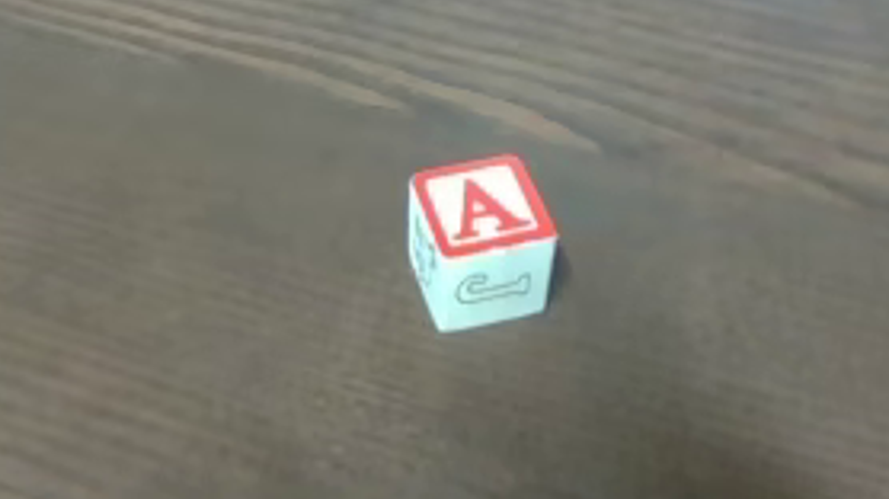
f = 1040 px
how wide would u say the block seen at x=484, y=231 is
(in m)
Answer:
About 0.038 m across.
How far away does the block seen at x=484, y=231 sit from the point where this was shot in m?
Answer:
Depth: 0.252 m.
